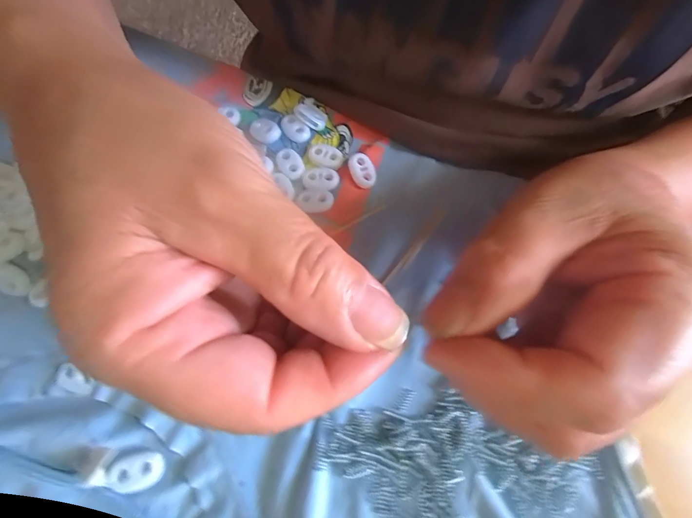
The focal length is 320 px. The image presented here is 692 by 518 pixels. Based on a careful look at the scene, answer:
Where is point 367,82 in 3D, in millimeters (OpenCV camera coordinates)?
(12, -100, 183)

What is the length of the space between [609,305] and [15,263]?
265mm

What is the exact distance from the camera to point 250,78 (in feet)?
0.753

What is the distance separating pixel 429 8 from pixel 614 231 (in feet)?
0.402

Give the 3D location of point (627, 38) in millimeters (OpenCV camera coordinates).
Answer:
(115, -90, 132)

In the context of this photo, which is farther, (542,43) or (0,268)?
(0,268)

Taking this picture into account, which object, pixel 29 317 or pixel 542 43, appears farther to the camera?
pixel 29 317

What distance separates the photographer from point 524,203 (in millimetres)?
105

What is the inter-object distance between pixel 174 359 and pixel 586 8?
190 mm

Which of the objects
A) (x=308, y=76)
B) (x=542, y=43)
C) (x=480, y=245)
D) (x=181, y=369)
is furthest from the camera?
(x=308, y=76)

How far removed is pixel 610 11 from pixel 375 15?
95mm

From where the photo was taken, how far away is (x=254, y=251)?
0.241 ft

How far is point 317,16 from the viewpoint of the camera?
0.163 m

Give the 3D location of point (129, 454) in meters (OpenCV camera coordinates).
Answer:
(-0.101, 0.091, 0.151)

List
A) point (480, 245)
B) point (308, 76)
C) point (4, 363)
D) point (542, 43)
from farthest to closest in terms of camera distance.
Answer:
point (308, 76), point (4, 363), point (542, 43), point (480, 245)

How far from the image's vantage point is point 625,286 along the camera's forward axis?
0.269 ft

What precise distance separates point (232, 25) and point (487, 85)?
3.779 feet

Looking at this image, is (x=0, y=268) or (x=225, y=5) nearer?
(x=0, y=268)

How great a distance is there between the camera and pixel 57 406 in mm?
157

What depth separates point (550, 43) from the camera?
14.0 centimetres

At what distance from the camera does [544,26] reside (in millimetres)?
136

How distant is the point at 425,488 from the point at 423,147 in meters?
0.190

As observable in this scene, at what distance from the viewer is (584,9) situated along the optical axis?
129mm
